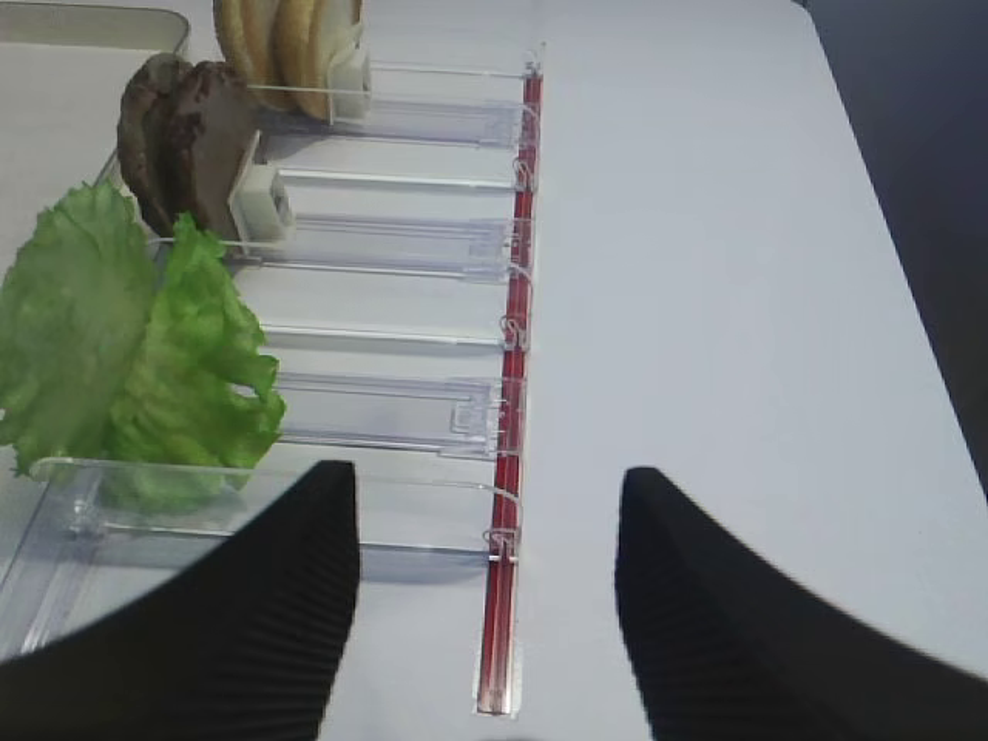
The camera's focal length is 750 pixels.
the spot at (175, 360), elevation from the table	63 mm.
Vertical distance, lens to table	288 mm.
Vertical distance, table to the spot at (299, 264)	0 mm.
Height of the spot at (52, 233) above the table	112 mm.
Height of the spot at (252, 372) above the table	68 mm.
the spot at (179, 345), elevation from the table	68 mm.
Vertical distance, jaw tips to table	176 mm.
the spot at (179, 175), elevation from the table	71 mm.
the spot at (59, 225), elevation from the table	111 mm.
